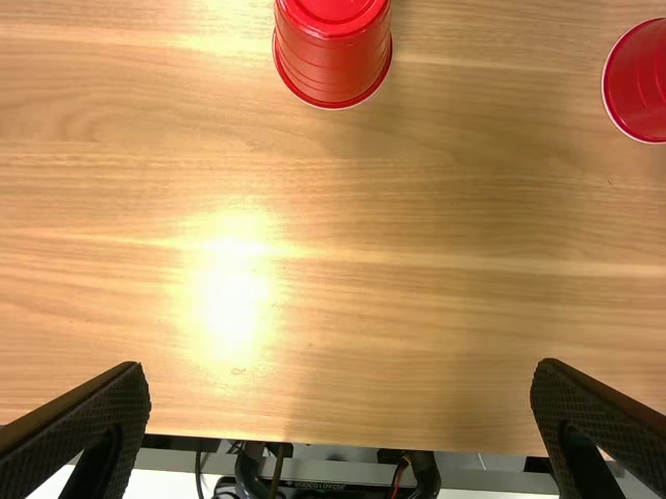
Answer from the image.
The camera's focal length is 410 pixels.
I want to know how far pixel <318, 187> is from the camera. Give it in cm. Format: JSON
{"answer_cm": 33.8}
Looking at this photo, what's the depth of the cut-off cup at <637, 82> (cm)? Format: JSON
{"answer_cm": 30.3}
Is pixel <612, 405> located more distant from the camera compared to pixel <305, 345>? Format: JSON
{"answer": false}
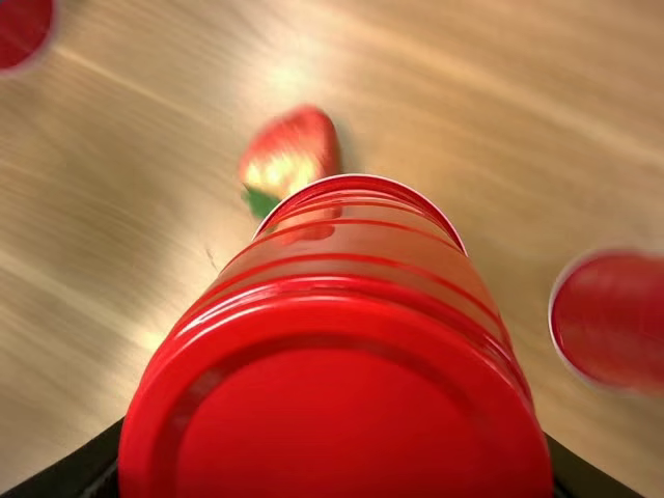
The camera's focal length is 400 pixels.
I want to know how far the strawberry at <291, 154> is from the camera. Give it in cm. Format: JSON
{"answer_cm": 24.2}
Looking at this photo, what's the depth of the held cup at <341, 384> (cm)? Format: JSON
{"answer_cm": 5.2}
